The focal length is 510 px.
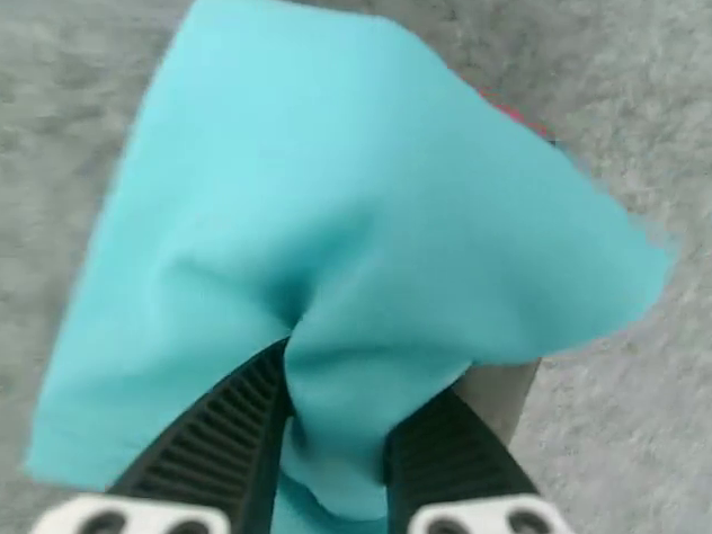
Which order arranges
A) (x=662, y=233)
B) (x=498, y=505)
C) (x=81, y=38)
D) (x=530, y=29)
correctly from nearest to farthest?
1. (x=498, y=505)
2. (x=81, y=38)
3. (x=530, y=29)
4. (x=662, y=233)

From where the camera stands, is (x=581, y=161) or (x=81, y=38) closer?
(x=81, y=38)

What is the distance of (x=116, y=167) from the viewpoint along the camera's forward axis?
203 mm

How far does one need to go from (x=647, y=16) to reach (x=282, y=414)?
0.251 meters

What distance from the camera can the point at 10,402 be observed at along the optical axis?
0.207m

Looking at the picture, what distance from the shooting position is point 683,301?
0.862 feet

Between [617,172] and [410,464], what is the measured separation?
0.694 feet

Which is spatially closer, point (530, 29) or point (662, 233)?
point (530, 29)

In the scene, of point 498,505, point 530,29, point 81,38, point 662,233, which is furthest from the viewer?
point 662,233

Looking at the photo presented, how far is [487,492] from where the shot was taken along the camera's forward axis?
0.270 ft

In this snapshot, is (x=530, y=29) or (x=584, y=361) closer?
(x=530, y=29)

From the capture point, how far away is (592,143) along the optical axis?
0.241m

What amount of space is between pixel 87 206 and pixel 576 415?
0.247 meters

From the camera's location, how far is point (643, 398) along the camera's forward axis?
26.6cm

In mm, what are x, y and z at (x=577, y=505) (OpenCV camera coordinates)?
(117, 126, 267)

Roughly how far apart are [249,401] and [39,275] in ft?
0.475

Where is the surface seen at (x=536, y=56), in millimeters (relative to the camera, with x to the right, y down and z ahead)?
(83, -96, 231)

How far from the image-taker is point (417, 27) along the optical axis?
22.0 centimetres

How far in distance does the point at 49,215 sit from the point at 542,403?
0.779 ft

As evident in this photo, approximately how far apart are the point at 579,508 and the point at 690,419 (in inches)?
3.08

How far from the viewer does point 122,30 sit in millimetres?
198

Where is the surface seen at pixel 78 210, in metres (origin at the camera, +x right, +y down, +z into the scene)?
(-0.109, -0.022, 0.203)

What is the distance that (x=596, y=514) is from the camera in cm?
27.0
